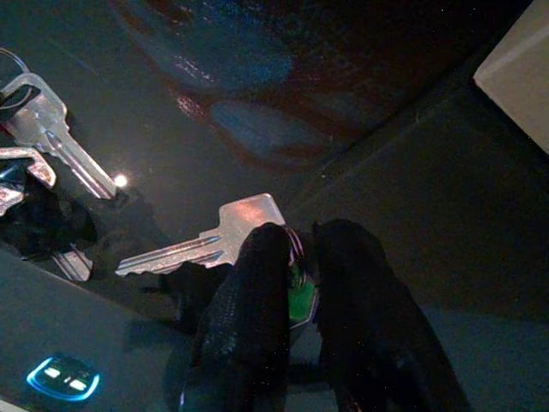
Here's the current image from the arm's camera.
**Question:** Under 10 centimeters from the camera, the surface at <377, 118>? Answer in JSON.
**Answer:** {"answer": false}

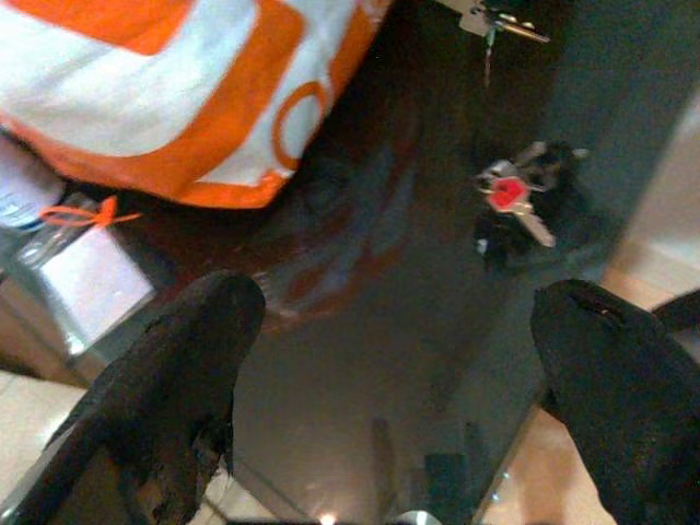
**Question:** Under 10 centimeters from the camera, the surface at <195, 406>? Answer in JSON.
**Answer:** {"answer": true}

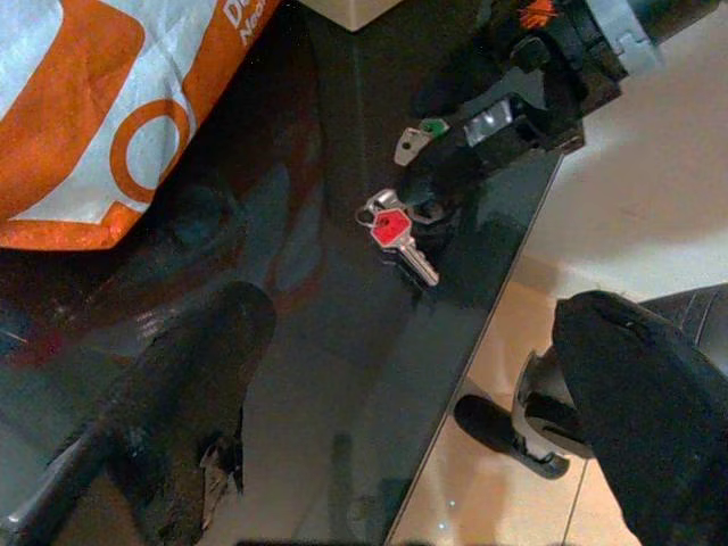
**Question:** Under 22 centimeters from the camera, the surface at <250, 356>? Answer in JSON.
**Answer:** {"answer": true}

